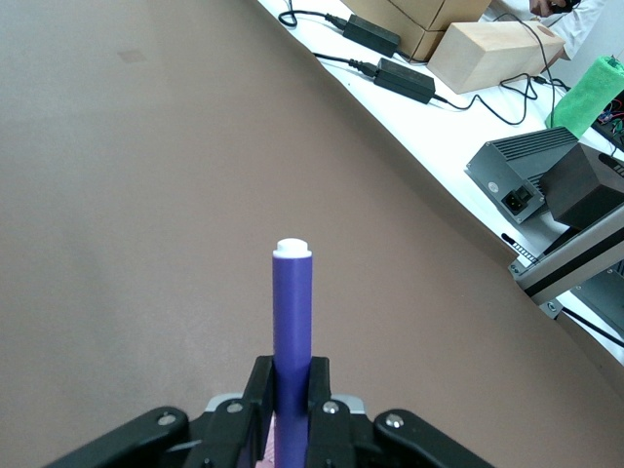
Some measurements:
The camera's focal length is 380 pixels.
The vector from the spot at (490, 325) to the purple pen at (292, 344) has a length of 325 mm.
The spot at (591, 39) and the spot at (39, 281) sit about 1665 mm from each other.
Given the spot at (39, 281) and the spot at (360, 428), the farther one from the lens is the spot at (39, 281).
